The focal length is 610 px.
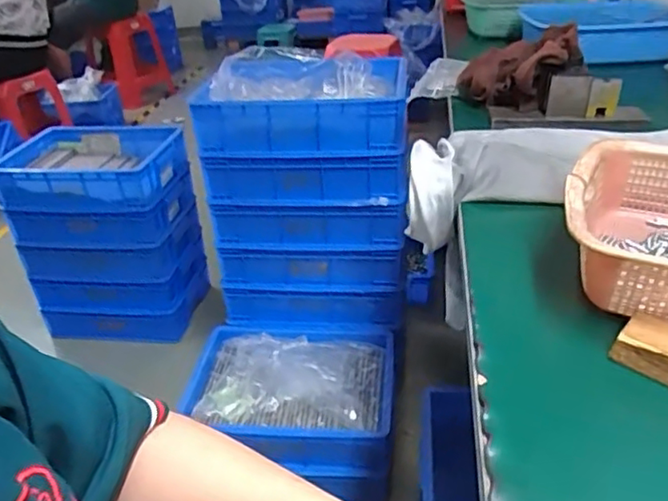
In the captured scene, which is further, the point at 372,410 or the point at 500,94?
the point at 372,410

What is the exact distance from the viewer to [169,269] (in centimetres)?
155.7

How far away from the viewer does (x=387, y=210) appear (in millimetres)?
1178

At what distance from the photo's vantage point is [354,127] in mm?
1105

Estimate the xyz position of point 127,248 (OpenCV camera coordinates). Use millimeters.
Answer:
(-510, -4, 1493)

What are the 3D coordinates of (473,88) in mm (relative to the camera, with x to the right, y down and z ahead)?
(207, -240, 901)

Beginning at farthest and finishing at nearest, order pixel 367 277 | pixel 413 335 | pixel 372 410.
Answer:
pixel 413 335
pixel 367 277
pixel 372 410

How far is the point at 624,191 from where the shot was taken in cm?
58.7

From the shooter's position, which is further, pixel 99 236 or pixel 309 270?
pixel 99 236

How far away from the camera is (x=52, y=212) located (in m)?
1.441

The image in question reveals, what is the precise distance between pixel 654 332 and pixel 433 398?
2.466 ft

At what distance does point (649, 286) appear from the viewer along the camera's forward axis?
435 millimetres

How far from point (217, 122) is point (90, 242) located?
564 millimetres

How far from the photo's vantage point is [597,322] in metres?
0.491

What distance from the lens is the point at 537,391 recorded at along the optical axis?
54.2 cm

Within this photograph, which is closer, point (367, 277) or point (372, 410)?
point (372, 410)

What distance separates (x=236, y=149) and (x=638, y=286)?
0.842 meters

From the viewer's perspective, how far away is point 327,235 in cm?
122.9

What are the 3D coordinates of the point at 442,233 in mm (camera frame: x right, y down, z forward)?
(124, -19, 696)

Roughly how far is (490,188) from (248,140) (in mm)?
597

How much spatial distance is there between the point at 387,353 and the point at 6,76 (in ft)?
6.572

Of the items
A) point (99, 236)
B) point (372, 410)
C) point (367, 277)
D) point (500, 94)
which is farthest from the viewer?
point (99, 236)

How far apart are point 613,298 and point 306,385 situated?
82.6cm
